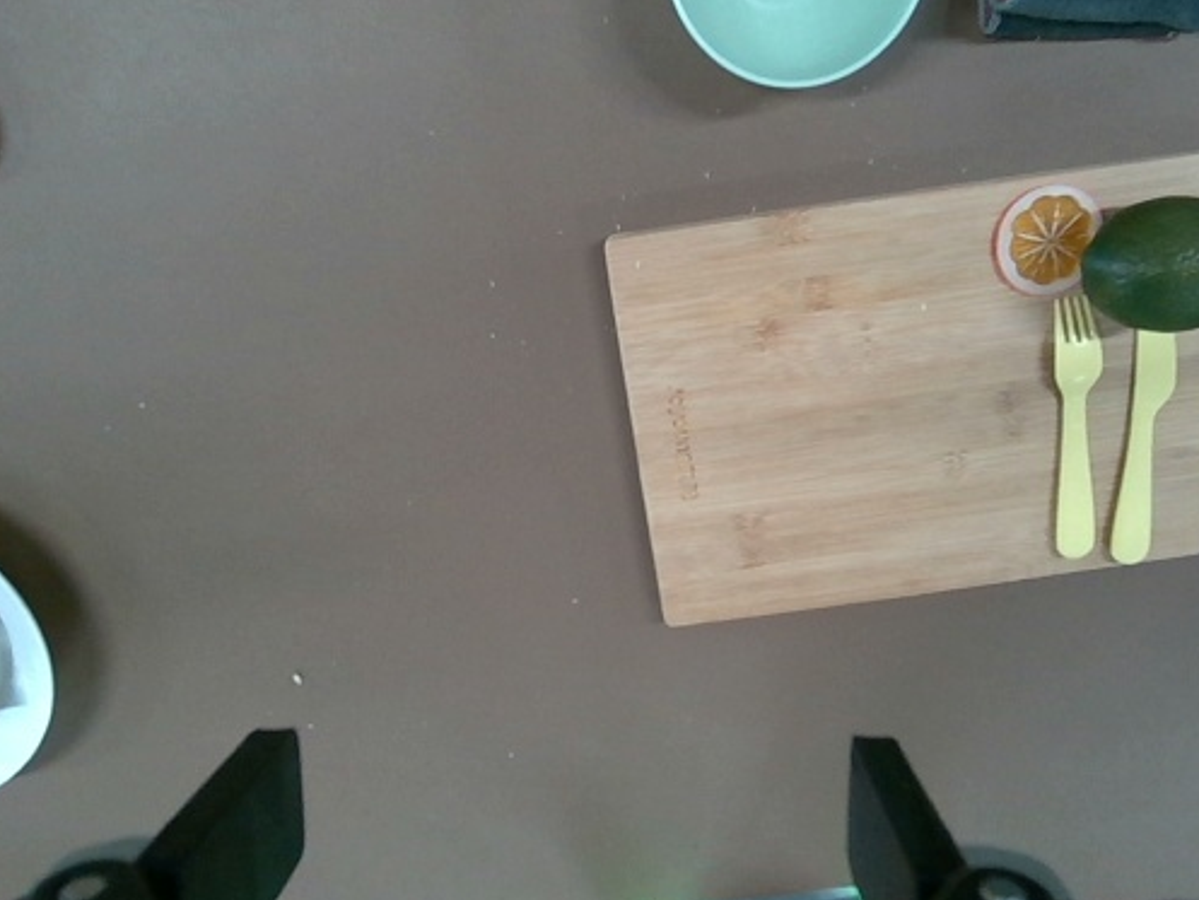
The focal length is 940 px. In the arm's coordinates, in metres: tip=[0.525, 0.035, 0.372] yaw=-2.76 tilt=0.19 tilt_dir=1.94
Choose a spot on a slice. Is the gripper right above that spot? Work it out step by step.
Slice: pixel (1050, 223)
Spot straight below the gripper: (618, 326)
Offset right in the image ≈ 0.228 m
Offset up in the image ≈ 0.054 m
Image right, in the arm's axes = (cos(yaw), sin(yaw)) = (cos(-2.76), sin(-2.76)) = (-0.928, -0.372)
Image up, in the arm's axes = (-sin(yaw), cos(yaw)) = (0.372, -0.928)
Move = offset right · image right + offset up · image up = 0.228 · (-0.928, -0.372) + 0.054 · (0.372, -0.928) = (-0.191, -0.135) m
New position = tip + move = (0.525, 0.035) + (-0.191, -0.135) = (0.334, -0.100) m
Length of the move = √((-0.191)² + (-0.135)²) = 0.234 m
Lined up (within 0.02 m)? 0.234 ≥ 0.02, so no
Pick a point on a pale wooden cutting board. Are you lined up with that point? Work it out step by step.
Pale wooden cutting board: pixel (840, 377)
Spot straight below the gripper: (618, 326)
Offset right in the image ≈ 0.122 m
Offset up in the image ≈ -0.031 m
Image right, in the arm's axes = (cos(yaw), sin(yaw)) = (cos(-2.76), sin(-2.76)) = (-0.928, -0.372)
Image up, in the arm's axes = (-sin(yaw), cos(yaw)) = (0.372, -0.928)
Move = offset right · image right + offset up · image up = 0.122 · (-0.928, -0.372) + (-0.031) · (0.372, -0.928) = (-0.125, -0.017) m
New position = tip + move = (0.525, 0.035) + (-0.125, -0.017) = (0.400, 0.018) m
Length of the move = √((-0.125)² + (-0.017)²) = 0.126 m
Lined up (within 0.02 m)? 0.126 ≥ 0.02, so no
